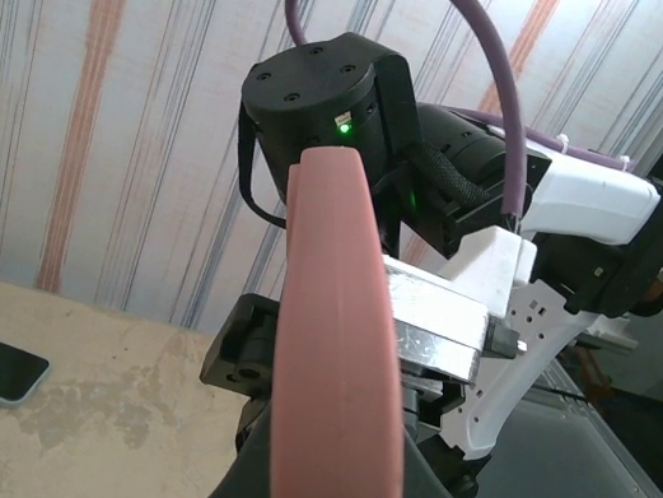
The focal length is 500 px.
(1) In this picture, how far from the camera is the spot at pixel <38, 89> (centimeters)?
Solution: 62.3cm
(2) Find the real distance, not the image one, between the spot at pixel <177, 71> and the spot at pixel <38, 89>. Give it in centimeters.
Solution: 18.1cm
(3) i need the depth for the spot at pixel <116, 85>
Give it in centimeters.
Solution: 63.5cm
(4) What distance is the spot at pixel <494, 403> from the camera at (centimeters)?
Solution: 50.4cm
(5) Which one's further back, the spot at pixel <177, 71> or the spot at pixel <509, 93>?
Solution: the spot at pixel <177, 71>
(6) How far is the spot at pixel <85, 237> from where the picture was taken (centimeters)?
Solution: 72.4cm
